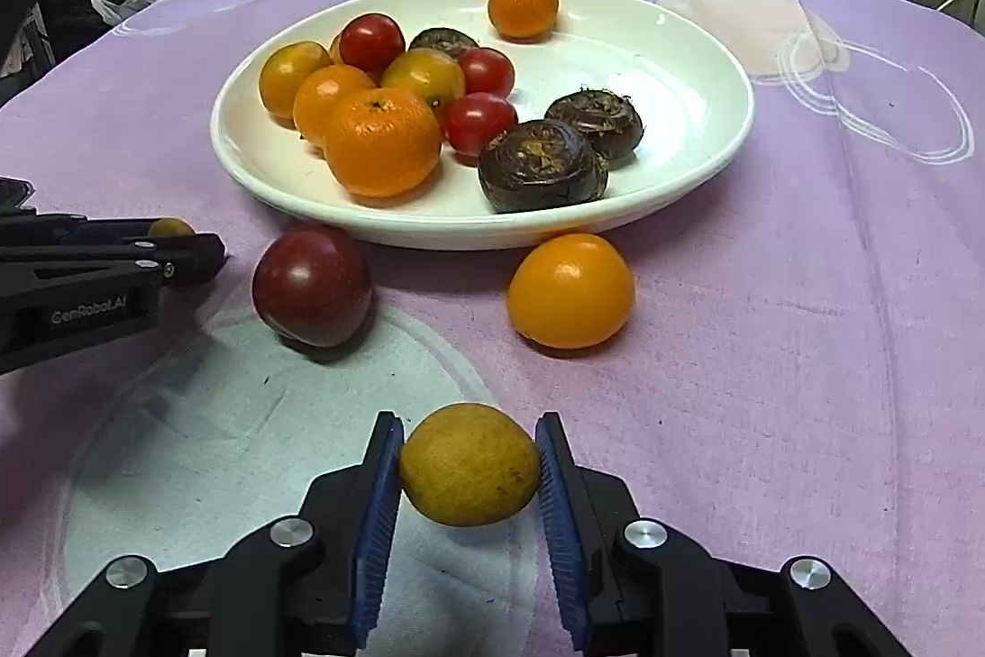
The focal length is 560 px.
Which of the loose orange located at (571, 290) or the dark red plum would come nearer the other if slid rightward in the camera's view?
(1) the dark red plum
(2) the loose orange
-> 1
A mislabeled point sits on the small yellow-brown fruit located at (469, 466) although it was supposed to mark the dark red plum. Is the mistake an offset to the left or right?
(1) right
(2) left
-> 1
If you ran a tape measure from the lens to each object, which of the small yellow-brown fruit located at (469, 466) or the dark red plum would give the larger reading?
(1) the small yellow-brown fruit
(2) the dark red plum
-> 2
With image rows numbered from the top starting at zero, is the row number of the dark red plum smaller than that of the small yellow-brown fruit located at (469, 466)?
(1) no
(2) yes
-> 2
Rotate this image 180 degrees: would the small yellow-brown fruit located at (469, 466) then appear higher than the loose orange located at (571, 290)?
(1) yes
(2) no
-> 1
